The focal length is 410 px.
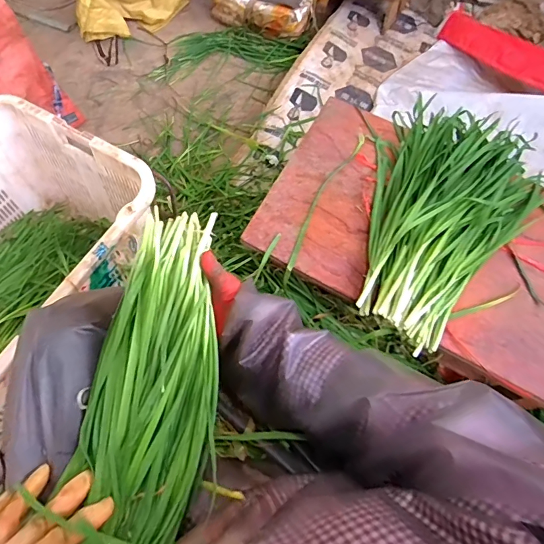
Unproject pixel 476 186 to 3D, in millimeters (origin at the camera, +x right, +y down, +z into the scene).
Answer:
(349, -156, 750)

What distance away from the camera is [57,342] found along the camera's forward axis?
1.374 ft

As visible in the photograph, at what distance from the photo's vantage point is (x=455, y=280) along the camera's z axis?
644 mm

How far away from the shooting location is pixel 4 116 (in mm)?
801

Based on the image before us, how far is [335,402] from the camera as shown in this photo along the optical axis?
0.427m

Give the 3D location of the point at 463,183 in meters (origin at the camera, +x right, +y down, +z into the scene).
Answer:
(0.340, -0.167, 0.778)

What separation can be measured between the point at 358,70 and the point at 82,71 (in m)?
0.999

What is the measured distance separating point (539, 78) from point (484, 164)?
2.670ft

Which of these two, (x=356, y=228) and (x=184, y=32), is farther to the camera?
(x=184, y=32)

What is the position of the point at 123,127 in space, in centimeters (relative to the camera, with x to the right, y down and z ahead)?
(-48.9, -47.8, 122.7)

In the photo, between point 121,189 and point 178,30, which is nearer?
point 121,189

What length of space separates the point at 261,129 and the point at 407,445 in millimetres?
1065

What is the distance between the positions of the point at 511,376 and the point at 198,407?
0.470m

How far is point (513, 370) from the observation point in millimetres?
662

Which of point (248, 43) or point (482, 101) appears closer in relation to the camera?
point (482, 101)

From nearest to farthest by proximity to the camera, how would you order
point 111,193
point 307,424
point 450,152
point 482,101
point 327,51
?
point 307,424
point 450,152
point 111,193
point 482,101
point 327,51

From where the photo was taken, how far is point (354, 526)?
0.959 feet

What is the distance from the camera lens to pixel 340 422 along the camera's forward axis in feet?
1.405

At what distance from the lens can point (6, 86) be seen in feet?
3.496

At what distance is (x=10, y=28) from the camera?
995 millimetres

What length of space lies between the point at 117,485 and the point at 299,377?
0.661 feet

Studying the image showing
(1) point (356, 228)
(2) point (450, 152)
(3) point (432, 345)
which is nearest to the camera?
(3) point (432, 345)

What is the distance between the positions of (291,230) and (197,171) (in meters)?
0.594
